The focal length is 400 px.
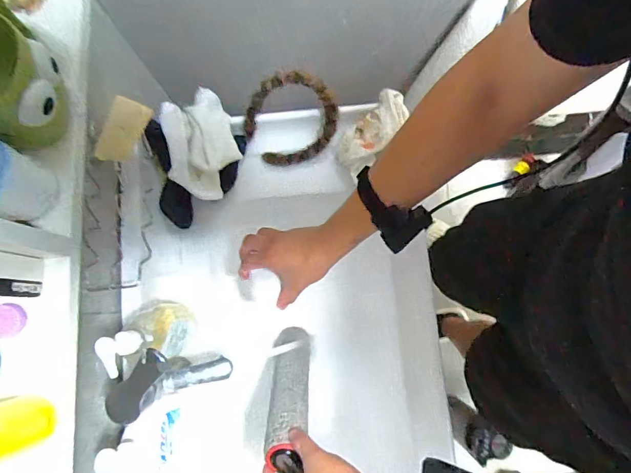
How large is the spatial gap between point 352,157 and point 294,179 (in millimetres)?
108

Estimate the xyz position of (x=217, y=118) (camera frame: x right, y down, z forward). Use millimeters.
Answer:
(-160, -193, 660)

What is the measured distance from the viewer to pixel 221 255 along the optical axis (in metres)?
0.713

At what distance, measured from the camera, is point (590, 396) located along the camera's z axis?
0.382m

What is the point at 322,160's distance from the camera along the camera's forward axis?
0.687m

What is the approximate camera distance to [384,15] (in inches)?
28.26

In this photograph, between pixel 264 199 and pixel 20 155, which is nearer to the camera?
pixel 20 155

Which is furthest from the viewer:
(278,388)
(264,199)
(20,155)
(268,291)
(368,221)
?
(268,291)

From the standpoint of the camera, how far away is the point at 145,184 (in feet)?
1.897

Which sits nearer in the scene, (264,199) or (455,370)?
(264,199)

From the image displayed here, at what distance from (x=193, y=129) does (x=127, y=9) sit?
0.712ft

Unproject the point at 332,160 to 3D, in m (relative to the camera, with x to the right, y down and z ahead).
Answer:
(0.029, -0.130, 0.687)

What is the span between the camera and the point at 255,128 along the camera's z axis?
66.5 centimetres

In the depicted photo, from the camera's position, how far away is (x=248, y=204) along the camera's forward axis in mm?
683

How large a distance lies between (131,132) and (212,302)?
0.320 meters

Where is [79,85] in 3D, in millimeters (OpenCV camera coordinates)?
(-201, -129, 343)

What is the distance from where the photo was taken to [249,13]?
0.681 m

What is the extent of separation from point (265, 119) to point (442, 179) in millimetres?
330

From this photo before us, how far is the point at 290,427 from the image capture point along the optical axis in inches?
20.87

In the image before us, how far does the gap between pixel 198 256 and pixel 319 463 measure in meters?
0.387

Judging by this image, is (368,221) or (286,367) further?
(286,367)

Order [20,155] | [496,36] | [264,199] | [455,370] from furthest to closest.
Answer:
1. [455,370]
2. [264,199]
3. [496,36]
4. [20,155]

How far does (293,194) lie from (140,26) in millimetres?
382
